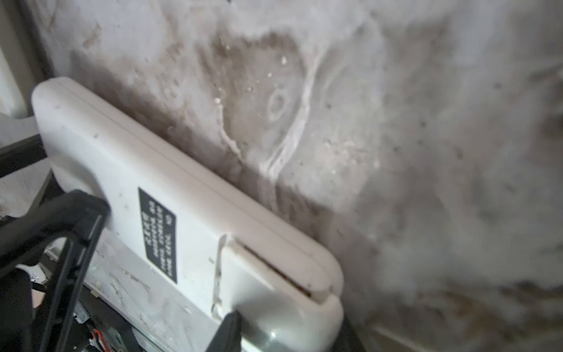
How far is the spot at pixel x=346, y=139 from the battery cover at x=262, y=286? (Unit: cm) About 4.1 cm.
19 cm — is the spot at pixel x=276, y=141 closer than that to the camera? Yes
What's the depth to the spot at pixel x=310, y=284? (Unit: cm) Maybe 7.5 cm.
